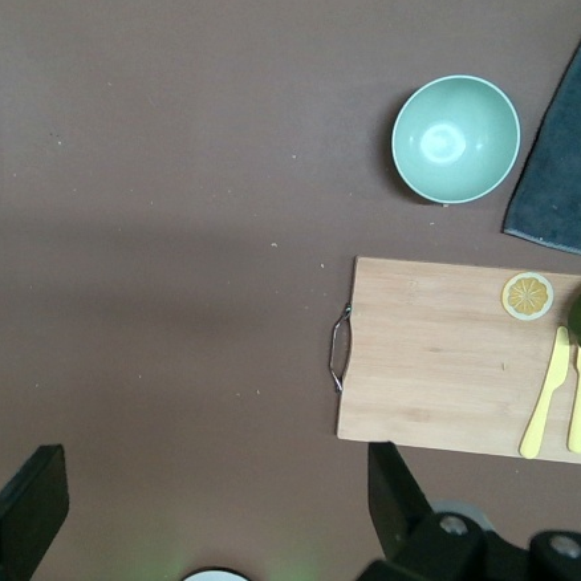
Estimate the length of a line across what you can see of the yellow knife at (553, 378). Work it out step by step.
Physical span ~ 16.5 cm
Endpoints: (528, 458), (568, 333)
Span in pixels = sqrt((568 - 528)**2 + (458 - 333)**2) = 131 px
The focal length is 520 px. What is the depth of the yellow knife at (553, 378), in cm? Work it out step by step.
Distance = focal length * physical span / span in pixels = 520 * 16.5 / 131 = 65.5 cm
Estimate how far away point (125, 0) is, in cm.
59.3
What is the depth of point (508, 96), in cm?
57.8
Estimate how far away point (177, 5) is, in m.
0.589
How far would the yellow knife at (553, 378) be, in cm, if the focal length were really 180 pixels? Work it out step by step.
Distance = focal length * physical span / span in pixels = 180 * 16.5 / 131 = 22.7 cm
